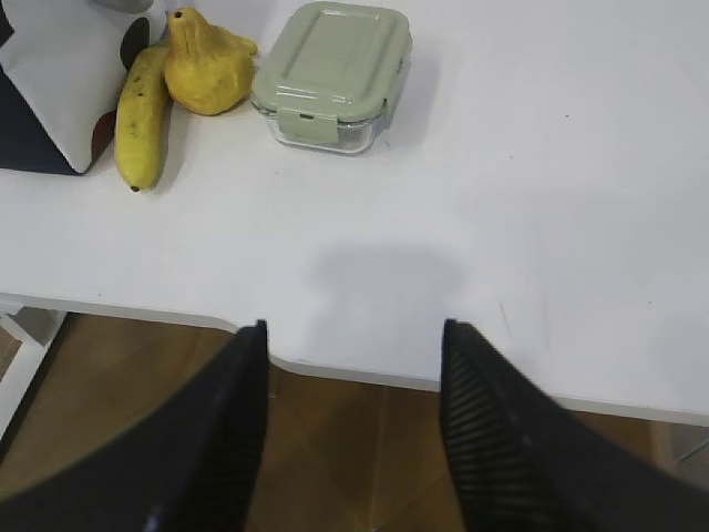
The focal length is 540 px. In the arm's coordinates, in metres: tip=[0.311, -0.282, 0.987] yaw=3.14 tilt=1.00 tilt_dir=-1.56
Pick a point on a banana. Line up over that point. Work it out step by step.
Banana: pixel (142, 126)
Going straight down, the gripper lands at: (355, 501)
Error right in the picture ≈ -0.157 m
Error up in the picture ≈ 0.265 m
Picture right, in the arm's axes = (cos(yaw), sin(yaw)) = (cos(3.14), sin(3.14)) = (-1.000, 0.002)
Picture up, in the arm's axes = (-sin(yaw), cos(yaw)) = (-0.002, -1.000)
Move = error right × picture right + error up × picture up = -0.157 × (-1.000, 0.002) + 0.265 × (-0.002, -1.000) = (0.156, -0.265) m
New position = tip + move = (0.311, -0.282) + (0.156, -0.265) = (0.467, -0.547) m
Distance to move = √(0.156² + (-0.265)²) = 0.308 m
Lined up before moving (within 0.02 m)? 0.308 ≥ 0.02, so no
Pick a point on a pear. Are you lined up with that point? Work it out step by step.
Pear: pixel (207, 75)
Going straight down, the gripper lands at: (355, 501)
Error right in the picture ≈ -0.111 m
Error up in the picture ≈ 0.310 m
Picture right, in the arm's axes = (cos(yaw), sin(yaw)) = (cos(3.14), sin(3.14)) = (-1.000, 0.002)
Picture up, in the arm's axes = (-sin(yaw), cos(yaw)) = (-0.002, -1.000)
Move = error right × picture right + error up × picture up = -0.111 × (-1.000, 0.002) + 0.310 × (-0.002, -1.000) = (0.110, -0.310) m
New position = tip + move = (0.311, -0.282) + (0.110, -0.310) = (0.421, -0.592) m
Distance to move = √(0.110² + (-0.310)²) = 0.329 m
Lined up (within 0.02 m)? 0.329 ≥ 0.02, so no
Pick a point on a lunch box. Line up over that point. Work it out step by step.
Lunch box: pixel (334, 72)
Going straight down, the gripper lands at: (355, 501)
Error right in the picture ≈ -0.009 m
Error up in the picture ≈ 0.287 m
Picture right, in the arm's axes = (cos(yaw), sin(yaw)) = (cos(3.14), sin(3.14)) = (-1.000, 0.002)
Picture up, in the arm's axes = (-sin(yaw), cos(yaw)) = (-0.002, -1.000)
Move = error right × picture right + error up × picture up = -0.009 × (-1.000, 0.002) + 0.287 × (-0.002, -1.000) = (0.008, -0.287) m
New position = tip + move = (0.311, -0.282) + (0.008, -0.287) = (0.319, -0.569) m
Distance to move = √(0.008² + (-0.287)²) = 0.287 m
Lined up before moving (within 0.02 m)? 0.287 ≥ 0.02, so no
